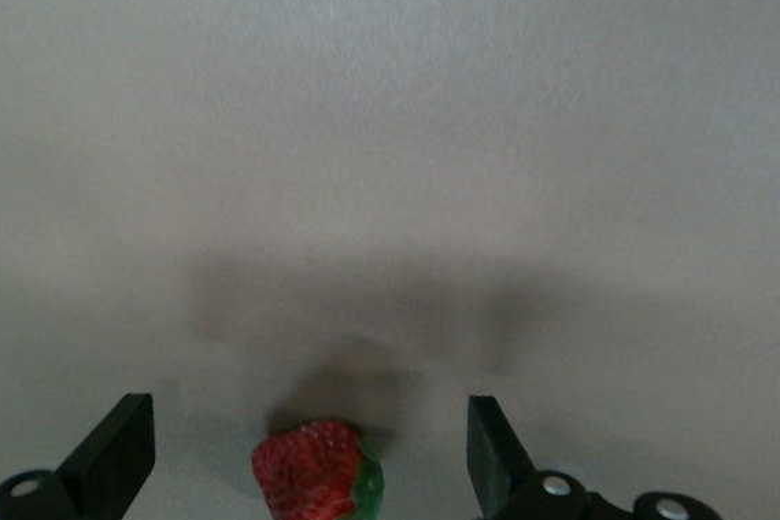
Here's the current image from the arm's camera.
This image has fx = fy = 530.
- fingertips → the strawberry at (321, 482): 1.2 in
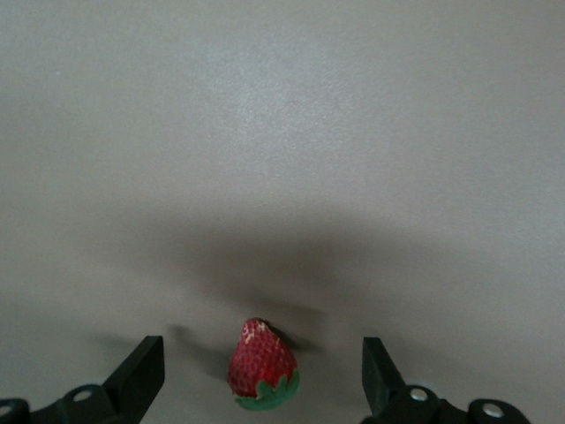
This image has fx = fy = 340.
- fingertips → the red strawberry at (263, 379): 0.8 in
